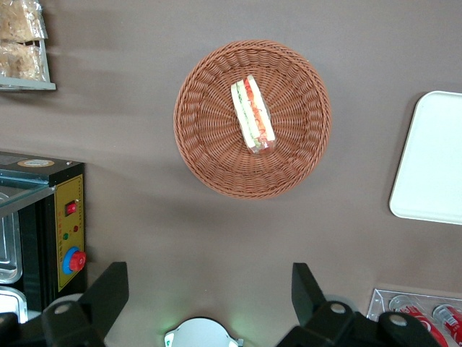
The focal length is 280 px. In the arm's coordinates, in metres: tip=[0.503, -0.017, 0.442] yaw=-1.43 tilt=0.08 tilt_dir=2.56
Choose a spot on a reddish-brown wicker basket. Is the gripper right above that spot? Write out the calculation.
Reddish-brown wicker basket: pixel (214, 151)
Where the gripper would land: (236, 155)
Gap right in the picture: about -0.047 m
Gap up in the picture: about 0.009 m
Picture right, in the arm's axes = (cos(yaw), sin(yaw)) = (cos(-1.43), sin(-1.43)) = (0.140, -0.990)
Picture up, in the arm's axes = (-sin(yaw), cos(yaw)) = (0.990, 0.140)
Move = gap right * picture right + gap up * picture up = -0.047 * (0.140, -0.990) + 0.009 * (0.990, 0.140) = (0.002, 0.048) m
New position = tip + move = (0.503, -0.017) + (0.002, 0.048) = (0.505, 0.031) m
Length of the move = sqrt(0.002^2 + 0.048^2) = 0.048 m
Lined up (within 0.02 m)? 0.048 >= 0.02, so no
